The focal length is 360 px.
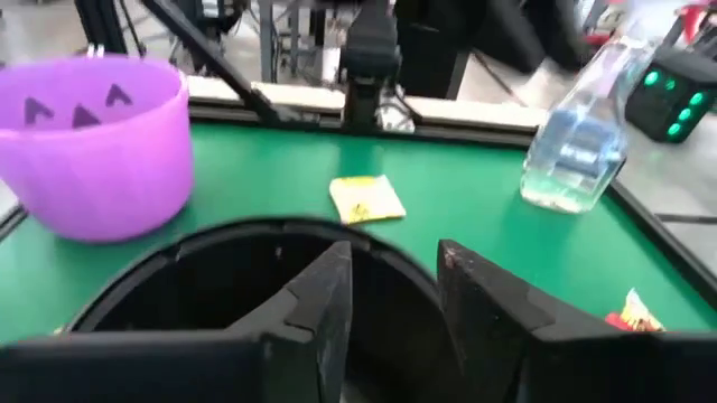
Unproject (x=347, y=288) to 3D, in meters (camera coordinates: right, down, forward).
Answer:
(-0.003, 0.023, 0.093)

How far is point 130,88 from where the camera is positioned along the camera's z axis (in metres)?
0.399

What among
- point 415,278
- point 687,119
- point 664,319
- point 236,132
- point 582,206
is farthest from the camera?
point 687,119

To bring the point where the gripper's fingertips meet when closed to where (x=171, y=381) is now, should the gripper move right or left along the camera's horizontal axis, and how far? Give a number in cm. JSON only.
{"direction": "left", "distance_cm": 2.8}

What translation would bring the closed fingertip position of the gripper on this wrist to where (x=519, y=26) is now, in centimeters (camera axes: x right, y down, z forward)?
(6.0, -9.4, 5.0)

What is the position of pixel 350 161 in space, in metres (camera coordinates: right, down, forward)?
(-0.011, -0.054, 0.520)

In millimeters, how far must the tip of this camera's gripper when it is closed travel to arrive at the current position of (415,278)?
94

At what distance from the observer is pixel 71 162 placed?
274 mm

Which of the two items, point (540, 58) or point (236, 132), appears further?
point (236, 132)

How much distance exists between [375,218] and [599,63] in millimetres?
301

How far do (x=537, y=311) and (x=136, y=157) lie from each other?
12.85 inches

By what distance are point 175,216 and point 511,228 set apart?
389mm

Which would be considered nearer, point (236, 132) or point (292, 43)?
point (236, 132)

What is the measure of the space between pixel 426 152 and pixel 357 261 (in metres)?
0.378

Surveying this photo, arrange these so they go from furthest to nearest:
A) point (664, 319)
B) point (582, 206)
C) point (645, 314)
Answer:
point (582, 206) → point (664, 319) → point (645, 314)

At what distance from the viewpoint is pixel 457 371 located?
0.552 feet

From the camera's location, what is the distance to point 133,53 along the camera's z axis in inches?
20.45

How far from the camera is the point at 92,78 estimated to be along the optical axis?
38.6cm

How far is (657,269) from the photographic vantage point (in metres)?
0.414

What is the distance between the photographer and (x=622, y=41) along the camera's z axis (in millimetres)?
375

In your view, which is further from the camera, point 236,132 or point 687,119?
point 687,119

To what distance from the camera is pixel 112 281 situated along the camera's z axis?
17.2cm

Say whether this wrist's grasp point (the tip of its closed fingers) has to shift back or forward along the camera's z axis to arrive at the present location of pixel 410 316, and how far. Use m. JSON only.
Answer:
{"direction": "forward", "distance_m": 0.095}

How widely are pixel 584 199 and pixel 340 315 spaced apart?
49.3 centimetres

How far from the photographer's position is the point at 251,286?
0.230m

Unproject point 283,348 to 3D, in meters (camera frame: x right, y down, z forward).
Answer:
(-0.009, 0.018, 0.043)

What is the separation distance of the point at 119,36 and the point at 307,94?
0.966 feet
